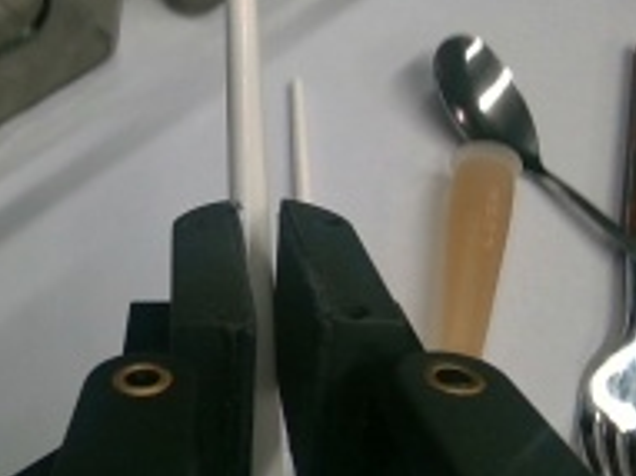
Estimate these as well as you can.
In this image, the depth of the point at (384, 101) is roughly 0.254 m.
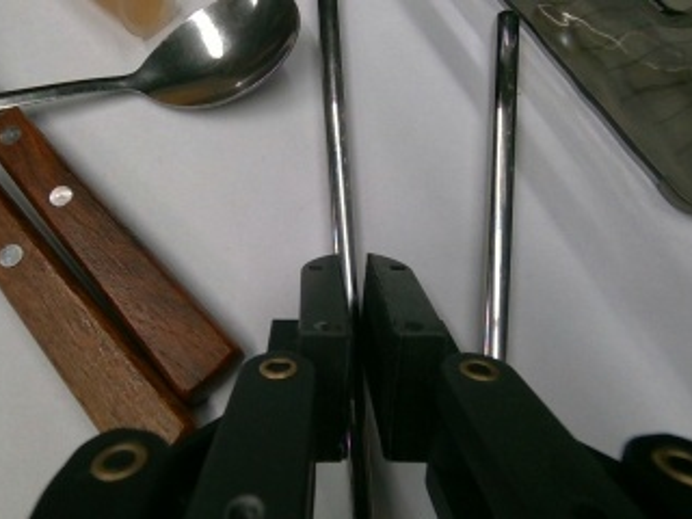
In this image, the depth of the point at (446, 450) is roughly 0.068 m.
